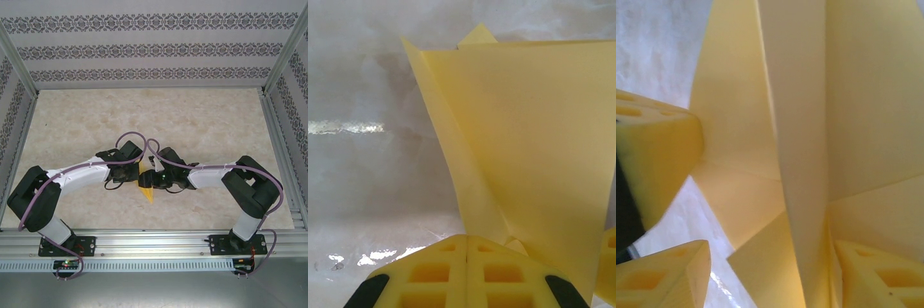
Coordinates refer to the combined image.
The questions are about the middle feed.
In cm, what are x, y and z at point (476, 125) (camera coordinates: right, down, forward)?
(0.7, -1.4, 12.4)

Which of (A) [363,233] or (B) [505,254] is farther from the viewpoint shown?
(A) [363,233]

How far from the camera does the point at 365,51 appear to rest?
0.114m

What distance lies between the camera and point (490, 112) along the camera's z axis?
11.9 cm

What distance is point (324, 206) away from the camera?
12.1 cm

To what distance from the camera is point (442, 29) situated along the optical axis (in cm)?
11.9

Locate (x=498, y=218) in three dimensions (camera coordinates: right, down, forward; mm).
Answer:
(20, 34, 136)

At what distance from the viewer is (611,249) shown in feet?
0.390

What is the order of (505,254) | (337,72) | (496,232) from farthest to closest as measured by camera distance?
(496,232) > (337,72) > (505,254)

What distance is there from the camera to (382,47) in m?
0.115

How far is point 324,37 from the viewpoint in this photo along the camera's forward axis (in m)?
0.111

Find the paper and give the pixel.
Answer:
(534, 147)

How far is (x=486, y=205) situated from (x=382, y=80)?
8.0cm

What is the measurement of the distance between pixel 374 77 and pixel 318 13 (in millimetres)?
35

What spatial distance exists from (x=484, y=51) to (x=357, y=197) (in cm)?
9.1

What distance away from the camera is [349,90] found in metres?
0.116

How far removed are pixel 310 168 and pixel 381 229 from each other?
0.145 ft
